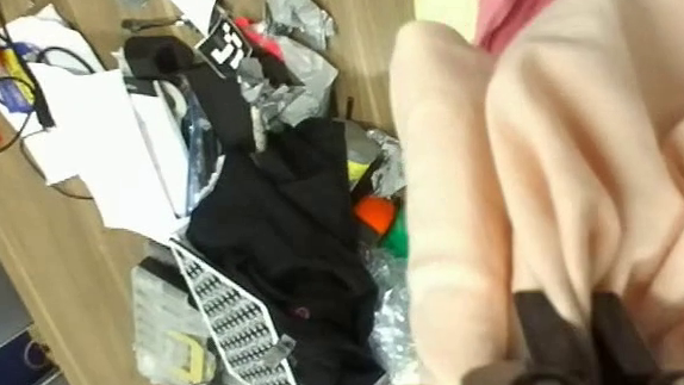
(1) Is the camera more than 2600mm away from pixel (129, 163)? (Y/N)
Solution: N.
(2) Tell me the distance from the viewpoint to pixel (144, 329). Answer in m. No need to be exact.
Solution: Somewhere near 1.43m.
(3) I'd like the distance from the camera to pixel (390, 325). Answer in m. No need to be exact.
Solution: I'd say 1.06m.
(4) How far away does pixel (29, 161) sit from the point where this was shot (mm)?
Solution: About 1488mm from the camera.
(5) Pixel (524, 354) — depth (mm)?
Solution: The depth is 145mm.
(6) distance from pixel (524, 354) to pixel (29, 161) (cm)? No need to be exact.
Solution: About 145cm apart.
